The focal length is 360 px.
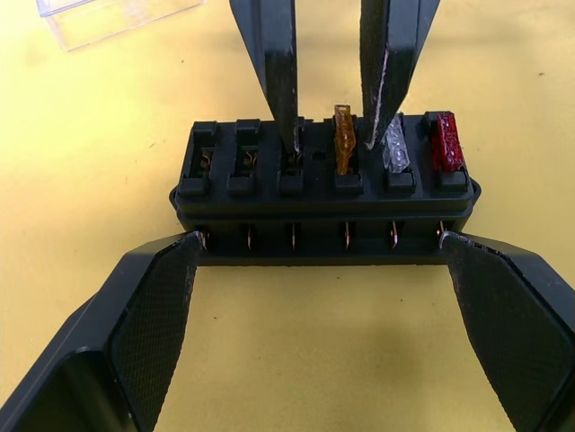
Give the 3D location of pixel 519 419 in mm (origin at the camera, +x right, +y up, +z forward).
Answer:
(44, -40, 67)

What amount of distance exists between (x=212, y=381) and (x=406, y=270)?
0.071 meters

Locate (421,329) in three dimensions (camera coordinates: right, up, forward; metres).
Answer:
(0.041, -0.035, 0.108)

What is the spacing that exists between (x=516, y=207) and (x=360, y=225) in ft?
0.196

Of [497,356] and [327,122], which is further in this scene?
[327,122]

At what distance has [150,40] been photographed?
8.01 inches

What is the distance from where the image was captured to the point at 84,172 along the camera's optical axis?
6.17 inches

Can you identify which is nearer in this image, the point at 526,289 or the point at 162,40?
the point at 526,289

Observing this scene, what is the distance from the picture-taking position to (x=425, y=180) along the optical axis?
0.343 feet

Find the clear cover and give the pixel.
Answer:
[111,15]

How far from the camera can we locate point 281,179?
0.347 ft

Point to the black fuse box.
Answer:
(321, 193)

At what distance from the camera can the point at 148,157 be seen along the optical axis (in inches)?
6.19

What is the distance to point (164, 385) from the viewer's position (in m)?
0.073

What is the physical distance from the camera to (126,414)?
0.197ft

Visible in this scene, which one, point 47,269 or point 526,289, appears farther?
point 47,269

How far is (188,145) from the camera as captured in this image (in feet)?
0.392

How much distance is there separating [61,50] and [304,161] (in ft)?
0.614

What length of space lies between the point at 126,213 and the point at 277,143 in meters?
0.071
